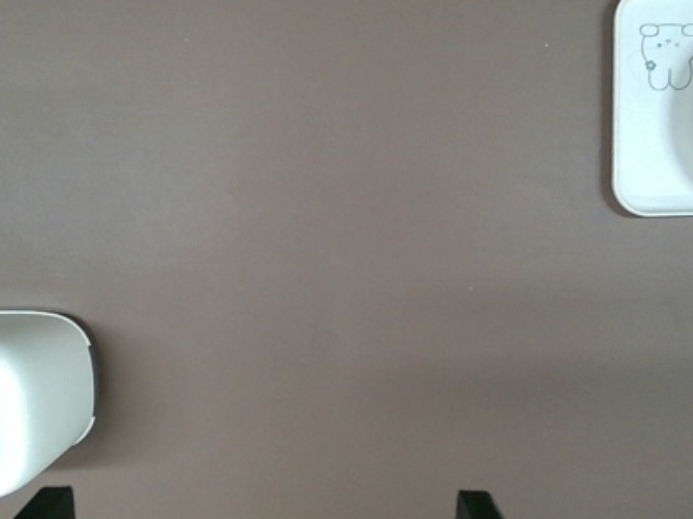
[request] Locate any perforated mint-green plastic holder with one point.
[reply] no perforated mint-green plastic holder in view
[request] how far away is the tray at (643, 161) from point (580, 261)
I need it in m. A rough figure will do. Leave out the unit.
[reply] 0.11
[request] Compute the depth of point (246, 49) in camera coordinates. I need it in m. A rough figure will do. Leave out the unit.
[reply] 0.62
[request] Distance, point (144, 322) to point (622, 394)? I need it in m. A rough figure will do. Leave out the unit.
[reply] 0.48
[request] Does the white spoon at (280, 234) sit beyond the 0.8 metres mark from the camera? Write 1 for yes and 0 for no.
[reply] can't see any white spoon
